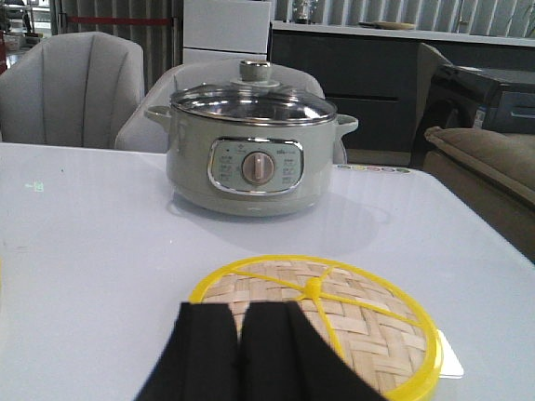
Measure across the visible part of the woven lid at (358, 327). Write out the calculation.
True span ~ 20.9 cm
Edges: (229, 265), (441, 367)
Apparent span = sqrt((441 - 229)**2 + (367 - 265)**2) = 235 px
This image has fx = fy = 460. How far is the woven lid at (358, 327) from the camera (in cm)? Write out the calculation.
Distance from the camera = focal length * true span / apparent span = 460 * 20.9 / 235 = 40.9 cm
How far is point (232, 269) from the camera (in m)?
0.464
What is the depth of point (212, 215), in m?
0.635
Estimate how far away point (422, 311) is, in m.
0.422
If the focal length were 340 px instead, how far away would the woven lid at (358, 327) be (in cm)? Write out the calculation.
Distance from the camera = focal length * true span / apparent span = 340 * 20.9 / 235 = 30.2 cm
